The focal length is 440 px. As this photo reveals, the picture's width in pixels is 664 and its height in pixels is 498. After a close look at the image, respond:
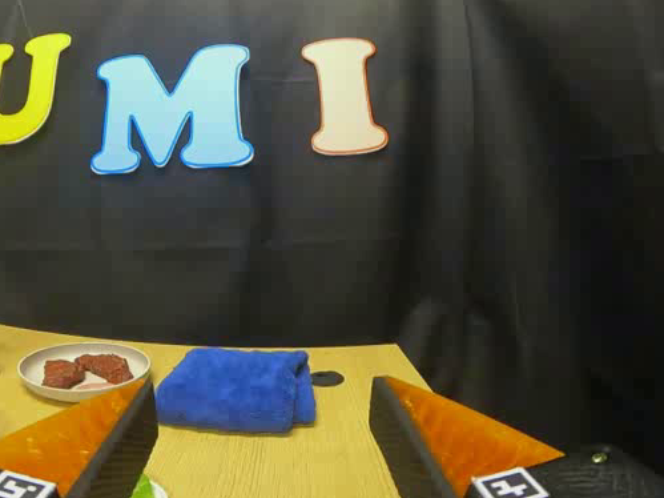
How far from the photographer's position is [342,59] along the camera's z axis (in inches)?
33.48

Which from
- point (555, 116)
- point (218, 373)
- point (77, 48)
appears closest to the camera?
point (218, 373)

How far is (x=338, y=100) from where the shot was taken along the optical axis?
0.852 m

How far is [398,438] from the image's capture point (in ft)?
0.395

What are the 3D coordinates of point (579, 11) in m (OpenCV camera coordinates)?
(0.479, -0.469, 0.584)

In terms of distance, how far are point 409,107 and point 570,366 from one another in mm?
667

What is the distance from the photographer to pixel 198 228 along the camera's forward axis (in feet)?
2.715

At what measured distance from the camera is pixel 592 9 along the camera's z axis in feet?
1.823

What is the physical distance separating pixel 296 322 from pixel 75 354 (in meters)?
0.432

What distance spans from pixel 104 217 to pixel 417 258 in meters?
0.660

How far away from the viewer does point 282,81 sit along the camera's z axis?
83.5cm

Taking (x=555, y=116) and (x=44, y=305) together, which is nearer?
(x=555, y=116)

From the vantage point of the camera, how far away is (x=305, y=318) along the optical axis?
873 millimetres

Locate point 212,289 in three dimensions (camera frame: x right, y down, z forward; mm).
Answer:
(-234, 95, 839)

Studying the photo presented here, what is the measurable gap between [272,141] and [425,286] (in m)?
0.470

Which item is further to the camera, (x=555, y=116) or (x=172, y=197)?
(x=172, y=197)

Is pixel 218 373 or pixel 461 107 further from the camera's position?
pixel 461 107

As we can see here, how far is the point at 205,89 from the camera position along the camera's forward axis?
0.813 metres

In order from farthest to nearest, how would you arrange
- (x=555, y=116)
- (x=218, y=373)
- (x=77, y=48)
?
(x=77, y=48), (x=555, y=116), (x=218, y=373)

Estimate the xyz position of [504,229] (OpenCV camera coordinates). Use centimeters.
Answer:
(34.4, -3.7, 81.7)

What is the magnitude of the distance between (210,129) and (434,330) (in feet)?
2.213

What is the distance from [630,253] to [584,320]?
0.495 ft

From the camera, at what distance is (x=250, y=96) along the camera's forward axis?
82.7cm
